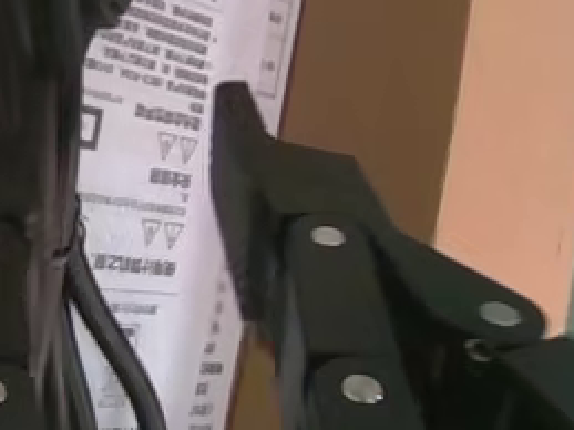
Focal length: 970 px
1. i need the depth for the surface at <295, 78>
It's roughly 25.8 cm from the lens.
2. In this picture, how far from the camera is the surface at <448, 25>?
24.0 cm from the camera.
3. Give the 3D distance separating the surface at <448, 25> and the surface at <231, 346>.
Looks like 9.8 cm.
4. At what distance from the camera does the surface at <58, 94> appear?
Close to 16.6 cm.
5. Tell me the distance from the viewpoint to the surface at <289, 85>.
About 25.9 cm from the camera.
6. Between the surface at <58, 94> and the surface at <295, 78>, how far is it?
It's about 10.2 cm.
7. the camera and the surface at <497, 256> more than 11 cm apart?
yes
